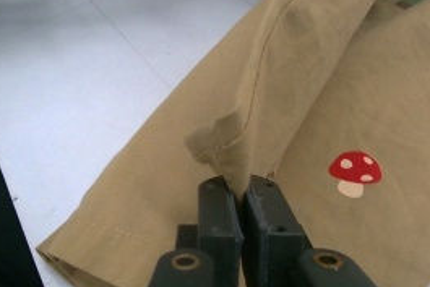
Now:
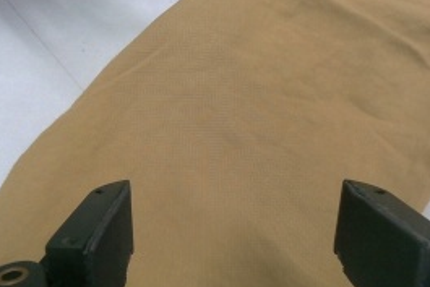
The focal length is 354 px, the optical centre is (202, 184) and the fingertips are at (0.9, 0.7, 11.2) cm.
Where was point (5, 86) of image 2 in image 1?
[101, 83]
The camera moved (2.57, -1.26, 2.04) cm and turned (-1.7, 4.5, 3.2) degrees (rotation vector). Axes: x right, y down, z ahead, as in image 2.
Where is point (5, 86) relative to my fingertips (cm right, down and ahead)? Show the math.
In image 1: (101, 83)
Lens distortion: small
Without the rotation = (101, 83) rotated by (1.7, -4.5, -3.2) degrees = (63, 75)
Shift in x = 63 - 5 = 58 px
Pixels from centre = 63 - 202 = -139 px
Depth = (focal length · move right - pixels from centre · move ahead) / shift = (354 · 2.57 - (-139) · 2.04) / 58 = (909.78 - (-283.56)) / 58 = 1193.34 / 58 = 20.6 cm
Right of the camera = (x - centre x) · depth / focal length = (5 - 202) · 20.6 / 354 = -11.5 cm
Down from the camera = (y - centre y) · depth / focal length = (86 - 184) · 20.6 / 354 = -5.7 cm
From the fingertips = (right, down, depth) - fingertips = (-11.5, -5.7, 20.6) - (0.9, 0.7, 11.2) = (-12.4, -6.4, 9.4) cm
Between the fingers? no
